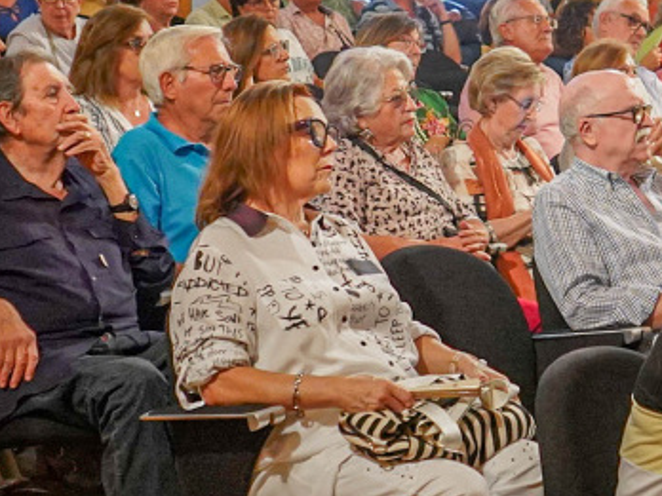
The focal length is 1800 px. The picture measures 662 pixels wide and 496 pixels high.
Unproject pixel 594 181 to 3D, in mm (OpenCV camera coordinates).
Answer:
(561, -142, 3817)

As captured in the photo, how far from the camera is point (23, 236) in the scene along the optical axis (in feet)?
12.0

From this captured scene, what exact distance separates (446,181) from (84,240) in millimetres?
1072

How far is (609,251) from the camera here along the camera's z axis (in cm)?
374

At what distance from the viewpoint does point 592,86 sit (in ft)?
12.7

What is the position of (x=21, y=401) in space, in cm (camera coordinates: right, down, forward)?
(-58, 29, 358)

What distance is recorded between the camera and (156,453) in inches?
130

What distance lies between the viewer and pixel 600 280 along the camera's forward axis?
3.72 m

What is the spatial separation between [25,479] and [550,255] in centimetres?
115

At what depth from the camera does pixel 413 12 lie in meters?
8.63

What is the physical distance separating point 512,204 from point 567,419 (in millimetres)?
2157

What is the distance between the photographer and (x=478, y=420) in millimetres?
3212

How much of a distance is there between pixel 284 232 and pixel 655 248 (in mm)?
1015

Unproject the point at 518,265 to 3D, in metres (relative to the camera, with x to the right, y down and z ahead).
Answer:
(0.47, 0.04, 4.51)

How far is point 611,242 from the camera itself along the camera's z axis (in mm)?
3748

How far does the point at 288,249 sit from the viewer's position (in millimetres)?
3107

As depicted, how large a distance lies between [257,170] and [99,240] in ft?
2.57
